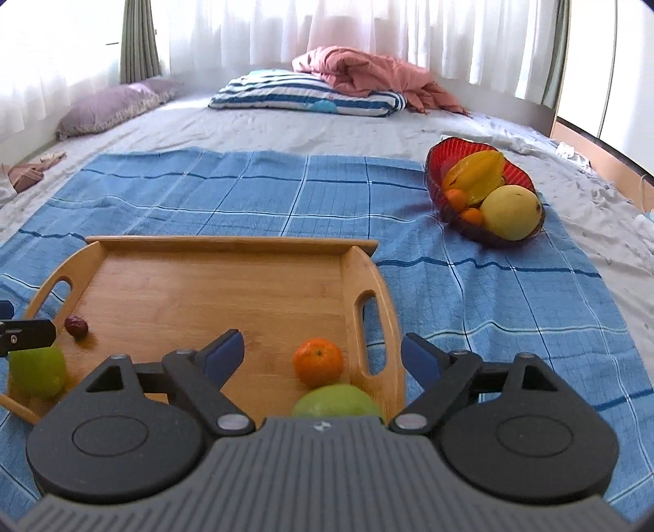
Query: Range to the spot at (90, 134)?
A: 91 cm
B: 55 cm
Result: A: 91 cm
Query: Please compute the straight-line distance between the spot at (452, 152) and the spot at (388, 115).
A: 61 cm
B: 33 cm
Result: A: 61 cm
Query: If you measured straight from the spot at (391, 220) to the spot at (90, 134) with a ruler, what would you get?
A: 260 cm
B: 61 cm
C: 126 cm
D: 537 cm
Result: C: 126 cm
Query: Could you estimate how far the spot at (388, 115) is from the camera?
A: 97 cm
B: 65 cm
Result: A: 97 cm
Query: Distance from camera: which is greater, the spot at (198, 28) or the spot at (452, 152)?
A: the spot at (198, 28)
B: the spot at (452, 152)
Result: A: the spot at (198, 28)
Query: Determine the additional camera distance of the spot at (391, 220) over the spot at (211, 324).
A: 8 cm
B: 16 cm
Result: B: 16 cm
